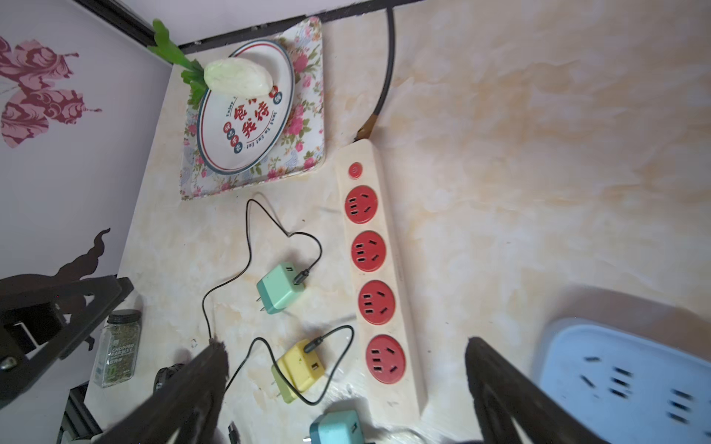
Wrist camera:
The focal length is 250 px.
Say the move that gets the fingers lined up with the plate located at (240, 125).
Left: 6.7 in and up: 1.1 in
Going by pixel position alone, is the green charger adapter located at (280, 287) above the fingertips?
Yes
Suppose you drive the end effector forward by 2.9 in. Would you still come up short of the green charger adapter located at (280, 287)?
Yes
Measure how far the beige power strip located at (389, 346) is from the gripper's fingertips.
5.8 in
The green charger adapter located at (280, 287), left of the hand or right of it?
Left
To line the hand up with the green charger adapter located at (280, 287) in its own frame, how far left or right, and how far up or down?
Left: 3.1 in and down: 4.6 in
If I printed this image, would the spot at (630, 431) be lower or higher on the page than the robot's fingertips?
Lower
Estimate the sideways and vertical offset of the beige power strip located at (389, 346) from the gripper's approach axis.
Right: 1.5 in and down: 4.4 in
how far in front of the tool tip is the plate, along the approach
13.7 in
